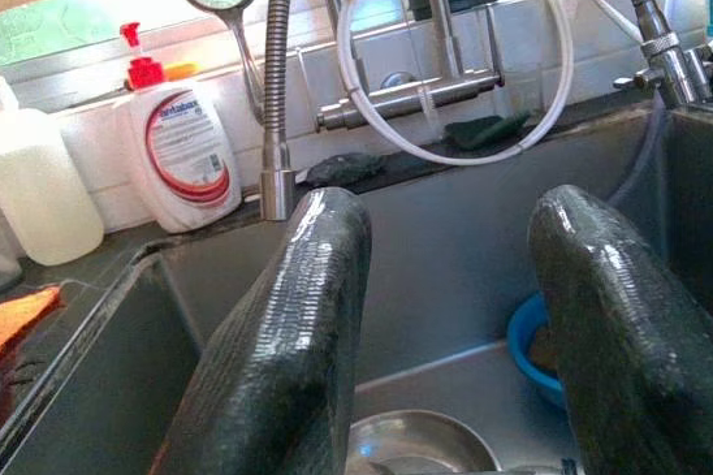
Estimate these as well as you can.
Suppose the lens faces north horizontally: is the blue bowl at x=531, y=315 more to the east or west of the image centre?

east

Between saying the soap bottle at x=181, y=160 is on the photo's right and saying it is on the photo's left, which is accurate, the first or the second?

the second

